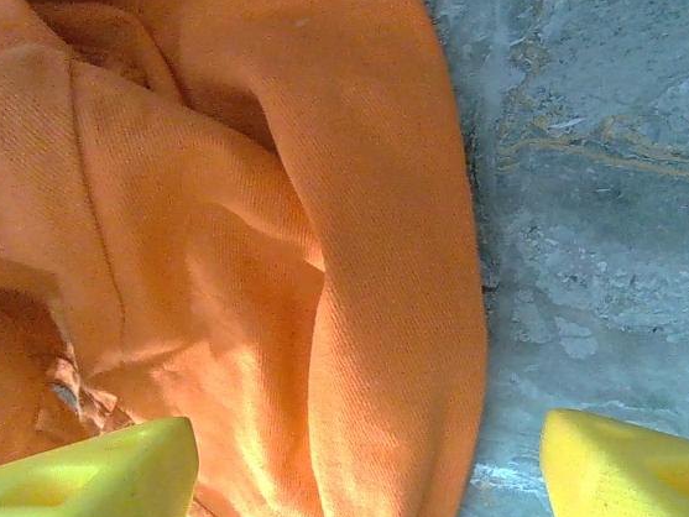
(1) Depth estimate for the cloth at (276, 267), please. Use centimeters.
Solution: 20.5 cm.
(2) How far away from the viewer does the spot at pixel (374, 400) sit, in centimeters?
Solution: 16.5 cm.
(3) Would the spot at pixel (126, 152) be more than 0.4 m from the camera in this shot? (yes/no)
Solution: No.
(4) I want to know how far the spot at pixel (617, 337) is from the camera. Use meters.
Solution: 0.163 m.
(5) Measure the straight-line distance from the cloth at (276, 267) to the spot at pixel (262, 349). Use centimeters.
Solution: 3.5 cm.
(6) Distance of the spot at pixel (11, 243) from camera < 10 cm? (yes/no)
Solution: No.
